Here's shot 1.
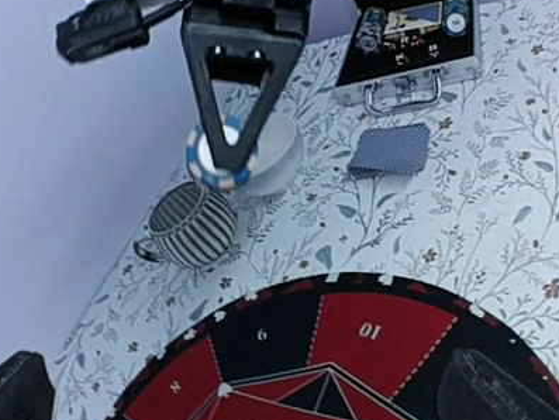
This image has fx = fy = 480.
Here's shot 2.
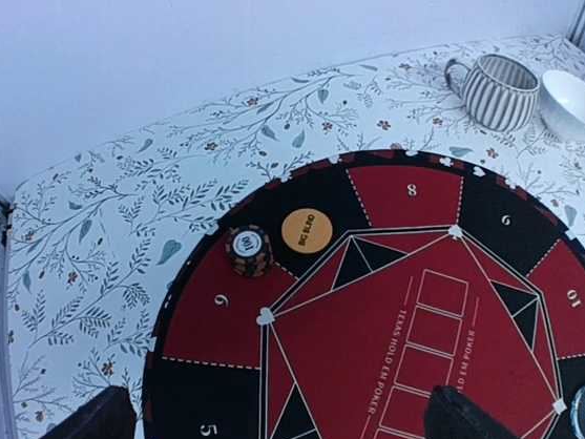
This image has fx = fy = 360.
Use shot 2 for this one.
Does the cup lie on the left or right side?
right

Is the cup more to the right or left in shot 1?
left

